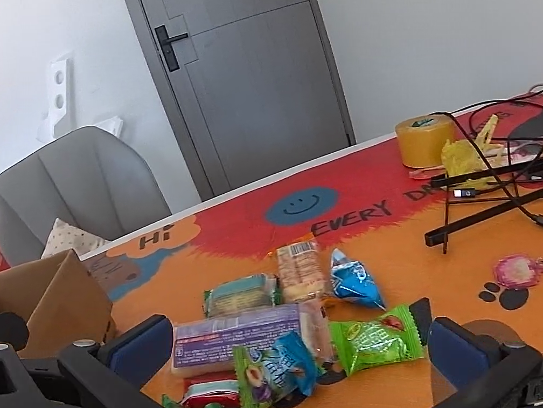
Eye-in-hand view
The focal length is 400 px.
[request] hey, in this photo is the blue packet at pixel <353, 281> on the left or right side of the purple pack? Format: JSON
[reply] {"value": "right"}
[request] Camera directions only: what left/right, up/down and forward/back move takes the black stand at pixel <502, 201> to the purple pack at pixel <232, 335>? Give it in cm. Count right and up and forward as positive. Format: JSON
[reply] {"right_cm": -26.1, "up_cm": -10.6, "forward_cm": -9.2}
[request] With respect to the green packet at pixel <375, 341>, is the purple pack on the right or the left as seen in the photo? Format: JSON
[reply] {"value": "left"}
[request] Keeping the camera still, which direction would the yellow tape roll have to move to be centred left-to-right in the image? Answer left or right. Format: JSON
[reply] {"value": "left"}
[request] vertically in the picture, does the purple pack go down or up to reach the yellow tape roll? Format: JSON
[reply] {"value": "up"}
